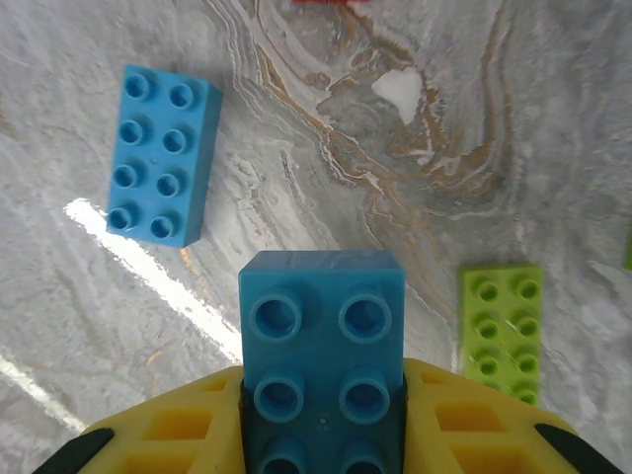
* **true width of the loose brick at (163, 154) (millimeters):** 35
* **estimated 3D distance, the flat brick at (503, 331) to the held brick at (323, 337) (millimeters):** 117
* **the table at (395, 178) depth estimate (millimeters):** 161
* **length estimate for the loose brick at (163, 154) (millimeters):** 62
